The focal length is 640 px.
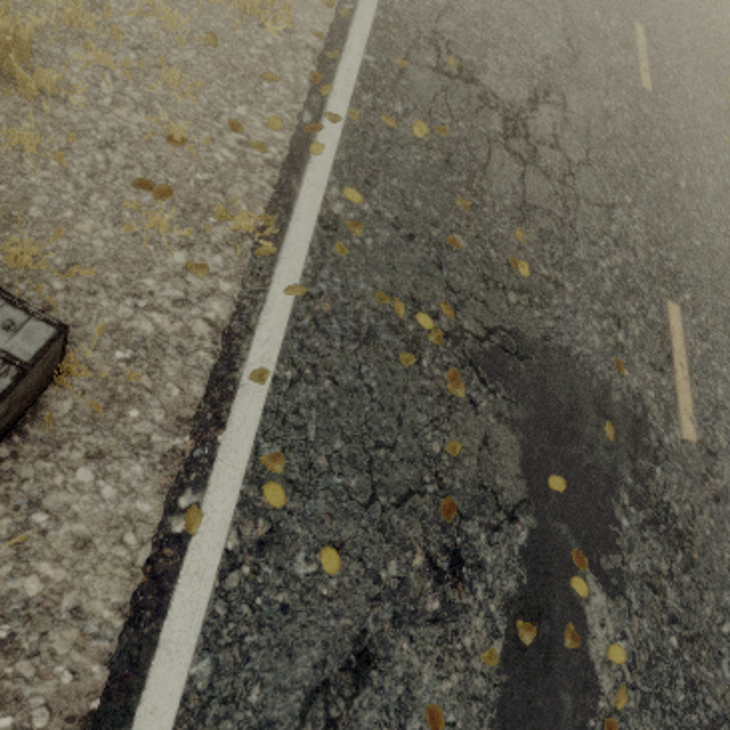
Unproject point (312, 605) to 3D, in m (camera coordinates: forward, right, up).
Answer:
(3.40, -0.26, -1.27)

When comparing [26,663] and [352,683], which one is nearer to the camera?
[26,663]

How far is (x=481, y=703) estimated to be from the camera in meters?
3.50

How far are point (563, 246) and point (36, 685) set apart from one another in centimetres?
489

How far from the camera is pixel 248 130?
4910mm

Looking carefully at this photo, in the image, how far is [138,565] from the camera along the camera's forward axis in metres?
3.29

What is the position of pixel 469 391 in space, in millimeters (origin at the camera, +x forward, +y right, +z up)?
(4460, 759, -192)

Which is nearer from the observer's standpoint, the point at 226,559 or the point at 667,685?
the point at 226,559

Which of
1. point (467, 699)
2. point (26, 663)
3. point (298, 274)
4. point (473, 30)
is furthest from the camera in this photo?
point (473, 30)

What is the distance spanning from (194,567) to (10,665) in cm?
83

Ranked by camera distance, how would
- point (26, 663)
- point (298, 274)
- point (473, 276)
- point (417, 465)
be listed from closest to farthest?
point (26, 663) → point (417, 465) → point (298, 274) → point (473, 276)

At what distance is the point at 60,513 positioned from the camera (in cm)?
329

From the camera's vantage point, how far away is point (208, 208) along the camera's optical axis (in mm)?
4454

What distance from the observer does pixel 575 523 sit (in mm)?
4311

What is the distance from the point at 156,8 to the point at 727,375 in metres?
5.85

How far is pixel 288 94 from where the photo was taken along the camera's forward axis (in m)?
5.25

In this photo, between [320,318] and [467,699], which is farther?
[320,318]

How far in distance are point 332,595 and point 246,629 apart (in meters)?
0.47

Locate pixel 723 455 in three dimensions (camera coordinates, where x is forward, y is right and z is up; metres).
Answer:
(5.35, 3.18, -0.81)

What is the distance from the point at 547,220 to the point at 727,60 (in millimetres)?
6900

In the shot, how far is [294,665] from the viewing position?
128 inches

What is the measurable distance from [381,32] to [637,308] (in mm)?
3487

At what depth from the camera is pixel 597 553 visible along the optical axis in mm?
4278
